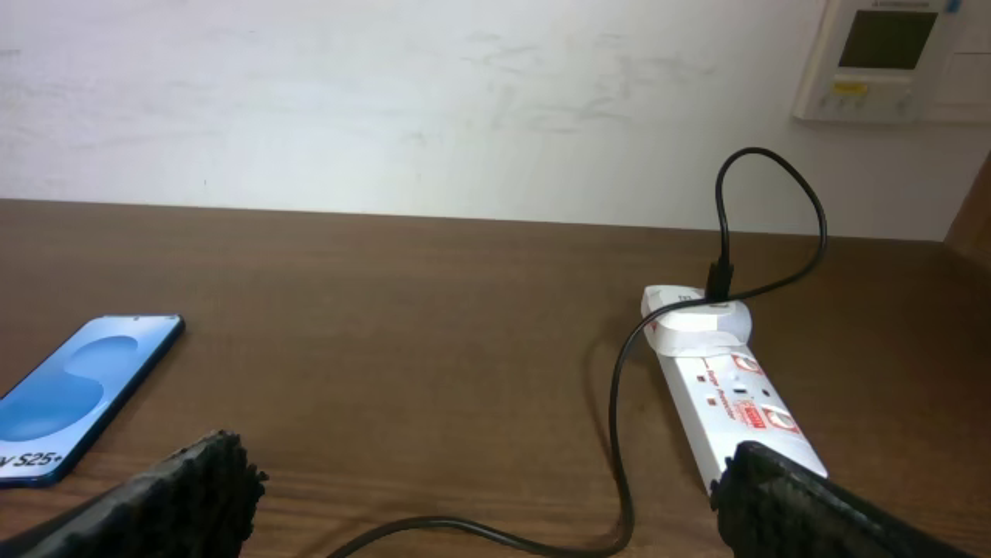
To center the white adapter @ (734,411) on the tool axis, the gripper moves 6 inches right and 5 inches down.
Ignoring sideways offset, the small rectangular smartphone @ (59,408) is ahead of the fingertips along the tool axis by 7 inches.
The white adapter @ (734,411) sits 12 inches from the camera.
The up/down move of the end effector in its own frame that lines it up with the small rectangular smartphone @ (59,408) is 5 inches down.
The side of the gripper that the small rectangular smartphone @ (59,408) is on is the left.
